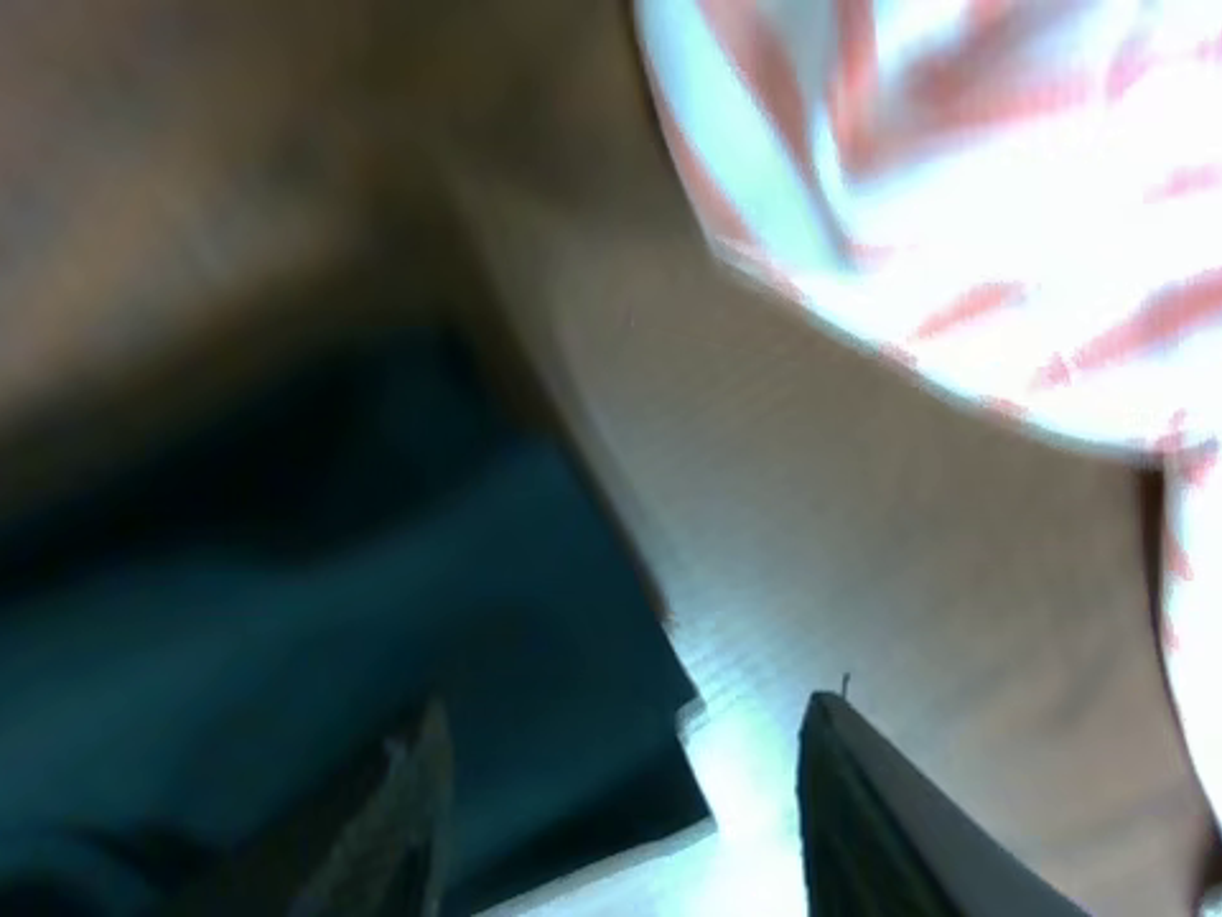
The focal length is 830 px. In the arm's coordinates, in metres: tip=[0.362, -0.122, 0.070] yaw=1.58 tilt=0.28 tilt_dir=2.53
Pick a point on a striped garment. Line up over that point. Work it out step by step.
Striped garment: pixel (971, 164)
Spot straight below the gripper: (565, 545)
Offset right in the image ≈ 0.059 m
Offset up in the image ≈ 0.071 m
Image right, in the arm's axes = (cos(yaw), sin(yaw)) = (cos(1.58), sin(1.58)) = (-0.009, 1.000)
Image up, in the arm's axes = (-sin(yaw), cos(yaw)) = (-1.000, -0.009)
Move = offset right · image right + offset up · image up = 0.059 · (-0.009, 1.000) + 0.071 · (-1.000, -0.009) = (-0.072, 0.058) m
Target = tip + move = (0.362, -0.122) + (-0.072, 0.058) = (0.290, -0.064) m
Length of the move = √((-0.072)² + 0.058²) = 0.092 m
Lined up already (within 0.02 m)? 0.092 ≥ 0.02, so no
